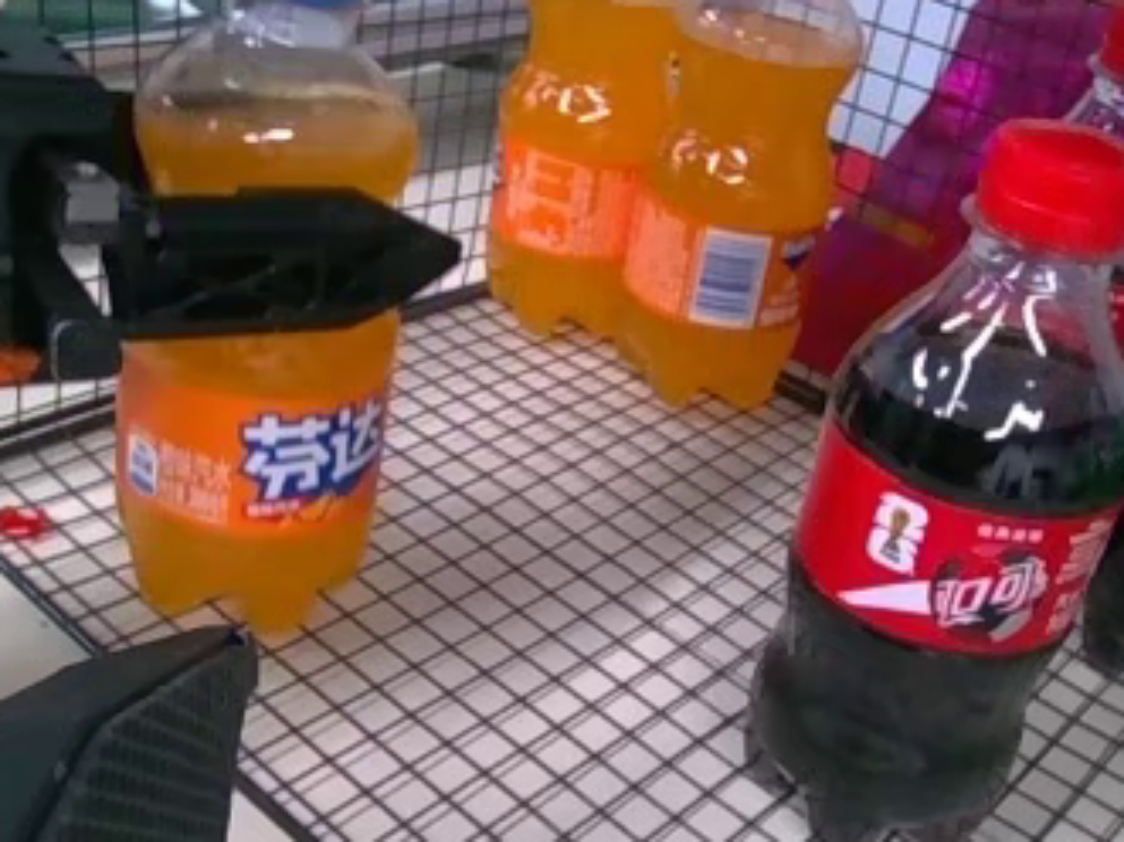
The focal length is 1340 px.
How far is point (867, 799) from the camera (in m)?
0.289
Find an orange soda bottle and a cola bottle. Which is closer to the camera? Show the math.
Orange soda bottle: at (741, 181), depth ≈ 40.2 cm
Cola bottle: at (976, 460), depth ≈ 24.5 cm
Comparison: 24.5 < 40.2
Answer: cola bottle
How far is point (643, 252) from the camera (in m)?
0.429
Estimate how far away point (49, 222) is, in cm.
22.9
